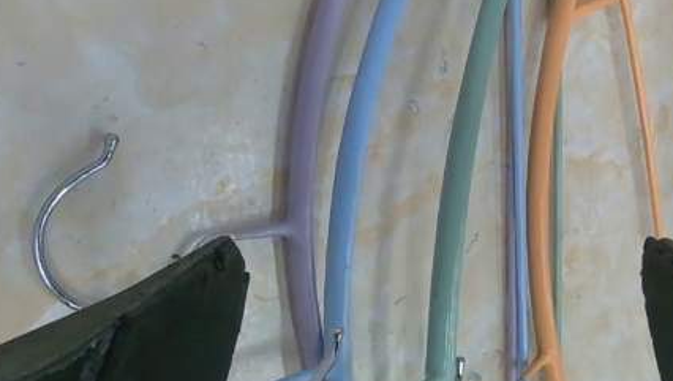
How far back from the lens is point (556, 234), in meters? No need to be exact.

Maybe 0.33 meters.

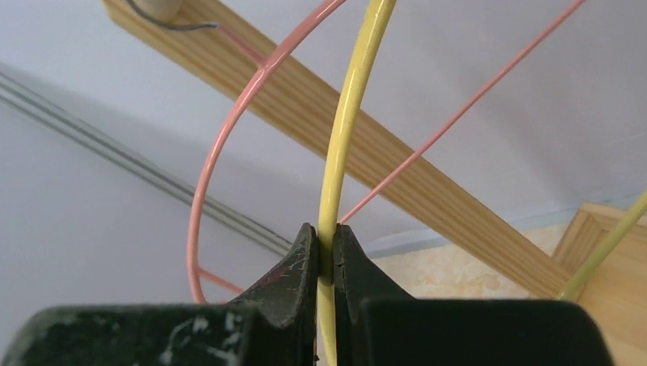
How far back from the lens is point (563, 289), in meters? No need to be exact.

Maybe 0.44 meters.

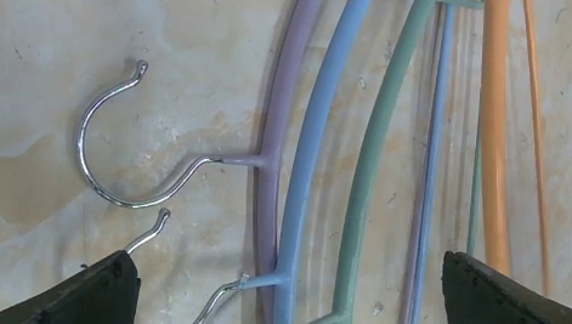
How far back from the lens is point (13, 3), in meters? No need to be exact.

Maybe 0.18 meters.

